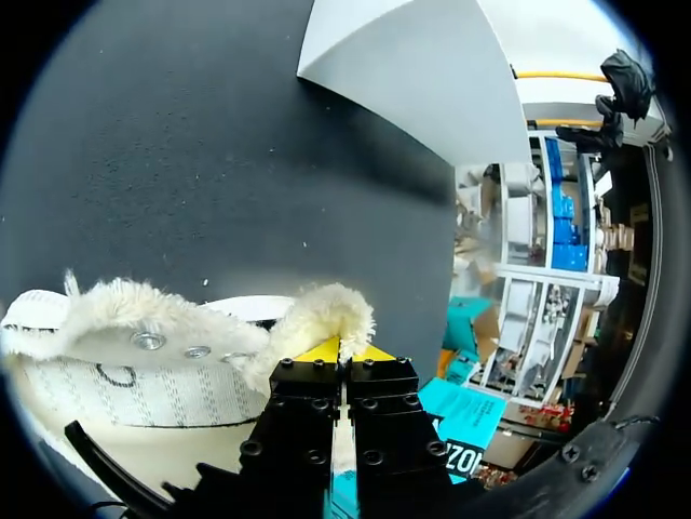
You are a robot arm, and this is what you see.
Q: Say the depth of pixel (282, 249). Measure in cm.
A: approximately 15.0 centimetres
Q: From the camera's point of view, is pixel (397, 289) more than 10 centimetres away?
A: yep
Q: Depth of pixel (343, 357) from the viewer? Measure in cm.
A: approximately 9.9 centimetres
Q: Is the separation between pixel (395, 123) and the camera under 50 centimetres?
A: yep
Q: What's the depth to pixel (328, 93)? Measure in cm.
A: approximately 15.8 centimetres
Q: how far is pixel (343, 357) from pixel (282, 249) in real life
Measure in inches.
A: approximately 3.3 inches
